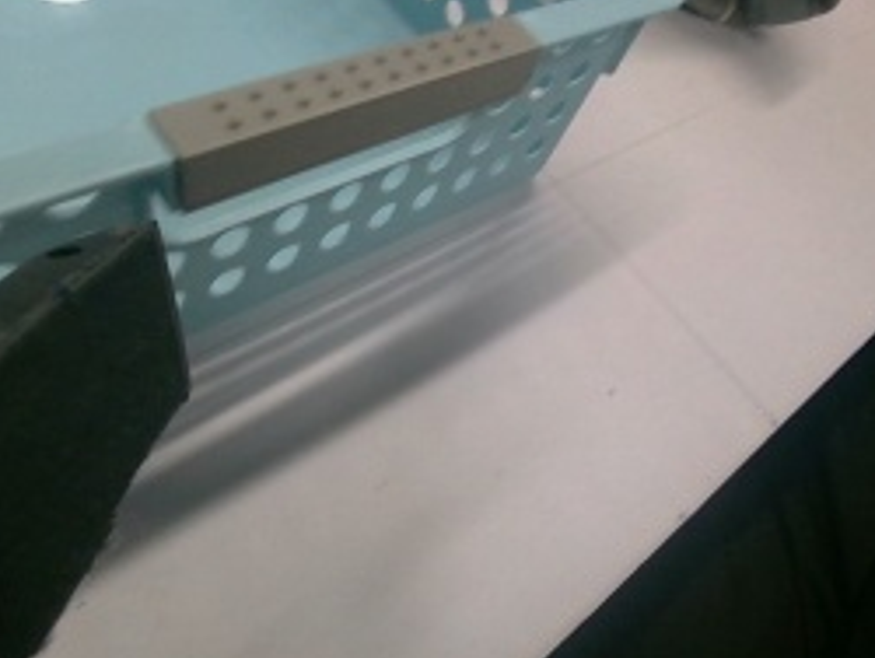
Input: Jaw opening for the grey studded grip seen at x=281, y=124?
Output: Just about 0.015m.
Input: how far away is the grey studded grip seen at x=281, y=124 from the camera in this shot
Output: 0.122m.
